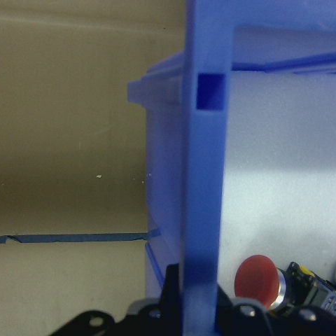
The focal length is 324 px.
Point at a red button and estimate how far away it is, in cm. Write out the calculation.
Location: (257, 277)
Endpoints: (236, 271), (279, 287)
Span in pixels = sqrt((279 - 236)^2 + (287 - 271)^2) = 46 px
Physical span ≈ 3.0 cm
Depth = focal length * physical span / span in pixels = 324 * 3.0 / 46 = 21.1 cm
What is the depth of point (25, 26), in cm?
31.8
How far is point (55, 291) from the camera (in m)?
0.388
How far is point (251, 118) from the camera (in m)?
0.212
